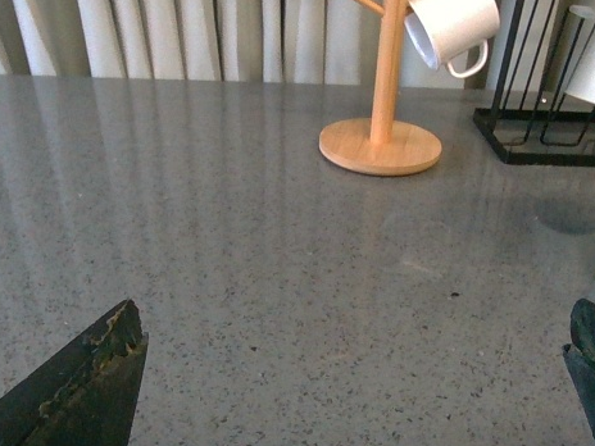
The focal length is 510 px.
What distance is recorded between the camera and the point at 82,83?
0.70 m

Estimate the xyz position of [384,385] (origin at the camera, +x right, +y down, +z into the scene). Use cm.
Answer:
(4.7, 8.7, 27.8)

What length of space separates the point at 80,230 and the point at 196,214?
9.0 cm

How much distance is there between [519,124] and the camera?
2.019 ft

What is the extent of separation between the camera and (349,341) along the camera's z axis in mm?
305

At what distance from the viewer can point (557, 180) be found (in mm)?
496

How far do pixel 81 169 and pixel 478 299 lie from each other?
36.7 centimetres

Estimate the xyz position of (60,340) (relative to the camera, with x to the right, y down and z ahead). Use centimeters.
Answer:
(-13.6, 6.7, 29.7)

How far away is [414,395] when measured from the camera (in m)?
0.27

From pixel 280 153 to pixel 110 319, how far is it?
17.66 inches

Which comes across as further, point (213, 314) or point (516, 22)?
point (516, 22)

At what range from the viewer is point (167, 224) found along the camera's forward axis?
406mm

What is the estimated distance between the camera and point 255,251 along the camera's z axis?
379 millimetres

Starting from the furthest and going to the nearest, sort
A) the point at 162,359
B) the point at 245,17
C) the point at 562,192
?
the point at 245,17
the point at 562,192
the point at 162,359

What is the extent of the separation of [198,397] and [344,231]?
0.19 meters

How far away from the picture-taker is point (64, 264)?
0.36 m

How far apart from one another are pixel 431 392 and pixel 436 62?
0.32 metres

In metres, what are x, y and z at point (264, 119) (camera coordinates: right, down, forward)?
(-0.039, -0.124, 0.611)

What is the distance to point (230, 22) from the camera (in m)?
0.69

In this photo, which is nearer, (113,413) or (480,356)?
(113,413)

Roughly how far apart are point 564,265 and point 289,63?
48.3 centimetres

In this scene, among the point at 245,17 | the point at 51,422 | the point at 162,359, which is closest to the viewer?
the point at 51,422

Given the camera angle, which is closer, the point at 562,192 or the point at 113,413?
the point at 113,413
